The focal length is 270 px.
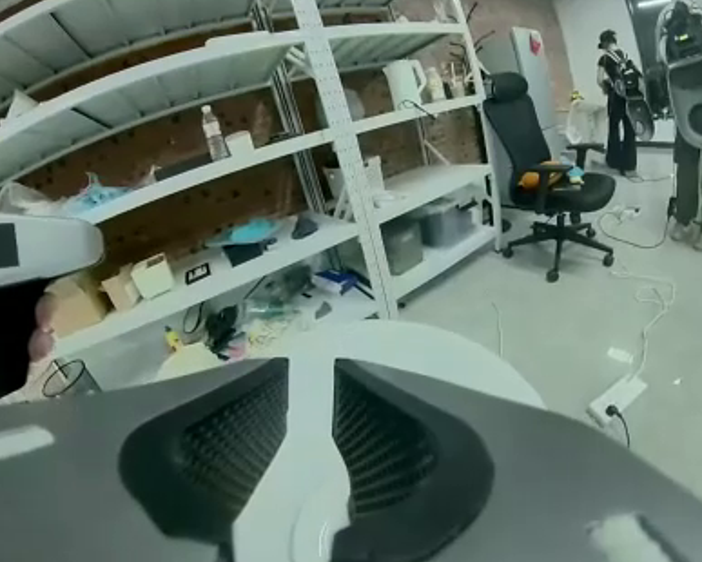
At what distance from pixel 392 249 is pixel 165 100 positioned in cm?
134.0

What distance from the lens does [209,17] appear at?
2.855 feet

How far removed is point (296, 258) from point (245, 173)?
72.1 cm

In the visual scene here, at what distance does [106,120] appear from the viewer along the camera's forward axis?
0.80 m

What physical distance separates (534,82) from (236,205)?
2.28m

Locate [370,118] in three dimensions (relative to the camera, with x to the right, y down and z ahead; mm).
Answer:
(100, -666, 1009)

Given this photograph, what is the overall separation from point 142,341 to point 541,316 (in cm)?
211.7

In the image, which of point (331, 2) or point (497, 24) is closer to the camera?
point (331, 2)

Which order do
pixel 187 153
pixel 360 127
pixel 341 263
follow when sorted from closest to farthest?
pixel 360 127 → pixel 187 153 → pixel 341 263

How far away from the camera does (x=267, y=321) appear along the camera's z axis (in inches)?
50.19

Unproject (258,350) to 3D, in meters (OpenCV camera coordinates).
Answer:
(-0.403, 0.322, 1.181)

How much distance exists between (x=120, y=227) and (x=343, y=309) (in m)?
1.28

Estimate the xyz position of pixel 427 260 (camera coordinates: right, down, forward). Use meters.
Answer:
(0.423, -0.108, 1.515)

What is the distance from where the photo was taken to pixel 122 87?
1.915 ft

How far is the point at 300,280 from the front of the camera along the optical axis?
1551 millimetres

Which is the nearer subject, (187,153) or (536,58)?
(187,153)

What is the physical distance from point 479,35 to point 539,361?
2642 millimetres

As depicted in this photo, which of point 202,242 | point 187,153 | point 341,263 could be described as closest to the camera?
point 187,153

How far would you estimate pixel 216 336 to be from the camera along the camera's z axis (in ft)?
4.14

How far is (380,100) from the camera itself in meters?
1.61

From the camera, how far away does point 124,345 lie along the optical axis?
1.32 m

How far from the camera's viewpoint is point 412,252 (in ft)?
4.71

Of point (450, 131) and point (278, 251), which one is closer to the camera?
point (278, 251)
